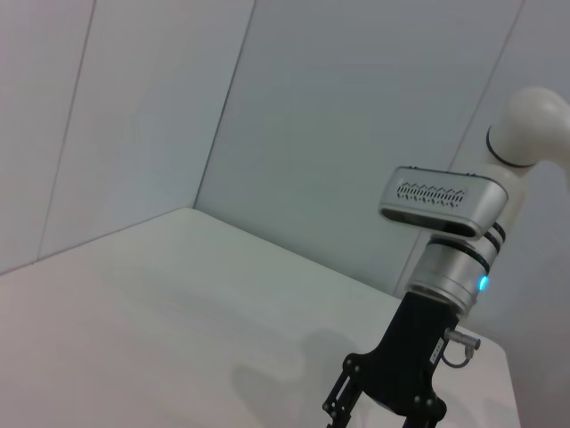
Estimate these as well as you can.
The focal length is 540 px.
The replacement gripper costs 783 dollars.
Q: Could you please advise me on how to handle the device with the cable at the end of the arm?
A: Please make sure the arm is stopped before touching it, and avoid pulling on the cable.
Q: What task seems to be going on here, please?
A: No clear task; a robot arm is over an empty table
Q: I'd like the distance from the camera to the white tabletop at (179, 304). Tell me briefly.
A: The depth of the white tabletop at (179, 304) is 65.6 centimetres.
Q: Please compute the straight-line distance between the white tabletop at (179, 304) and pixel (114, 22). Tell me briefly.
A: Taking depth into account, the white tabletop at (179, 304) and pixel (114, 22) are 32.4 centimetres apart.
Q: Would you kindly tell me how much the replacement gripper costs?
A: 783 dollars
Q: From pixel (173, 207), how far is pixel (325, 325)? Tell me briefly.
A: Measured in 3D, the distance from pixel (173, 207) to pixel (325, 325) is 33.3 centimetres.
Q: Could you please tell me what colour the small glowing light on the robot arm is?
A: Bright blue
